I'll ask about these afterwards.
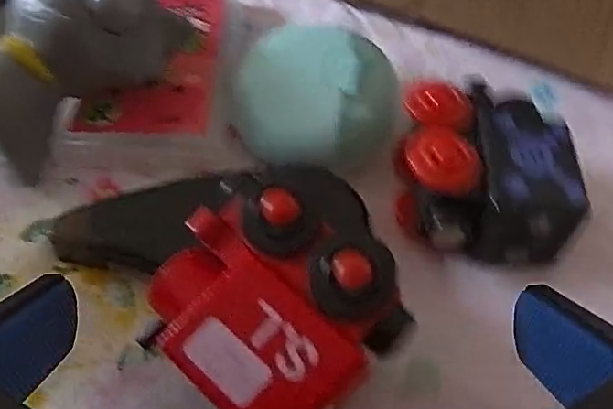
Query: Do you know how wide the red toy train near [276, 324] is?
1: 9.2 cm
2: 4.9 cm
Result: 2
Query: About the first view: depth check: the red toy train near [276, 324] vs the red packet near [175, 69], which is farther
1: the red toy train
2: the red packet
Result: 2
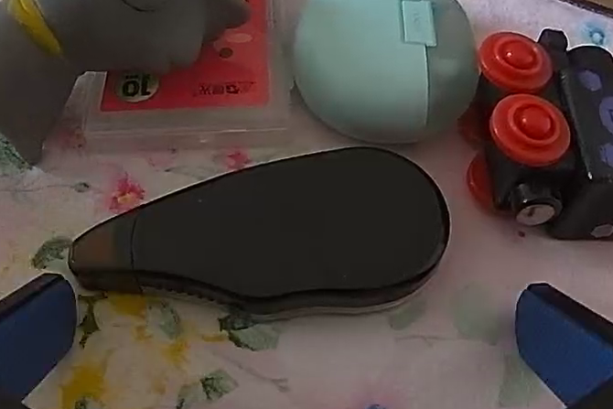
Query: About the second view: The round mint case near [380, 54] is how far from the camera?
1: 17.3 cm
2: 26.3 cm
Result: 1
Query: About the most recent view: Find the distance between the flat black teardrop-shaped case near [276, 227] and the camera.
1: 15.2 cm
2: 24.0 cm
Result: 1
